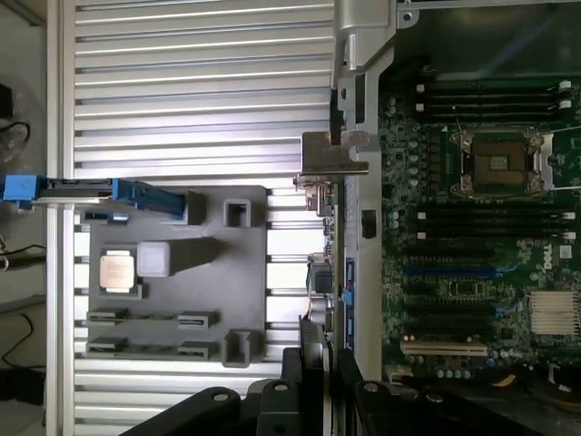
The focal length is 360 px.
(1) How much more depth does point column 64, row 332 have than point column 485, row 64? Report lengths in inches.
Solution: 3.5
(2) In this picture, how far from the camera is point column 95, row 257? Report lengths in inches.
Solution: 17.2
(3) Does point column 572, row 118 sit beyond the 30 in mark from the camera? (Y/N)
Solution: N
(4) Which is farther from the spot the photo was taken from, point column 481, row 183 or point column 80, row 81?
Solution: point column 80, row 81
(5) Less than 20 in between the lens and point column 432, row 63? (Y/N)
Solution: Y
